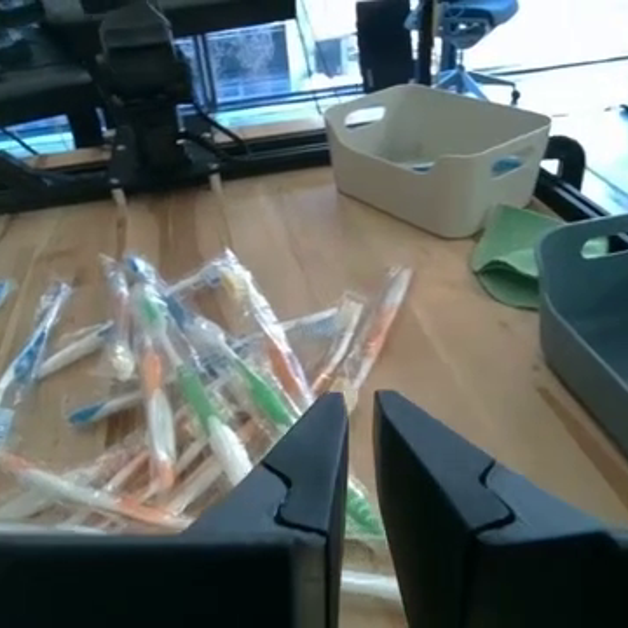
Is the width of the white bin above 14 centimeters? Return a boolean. true
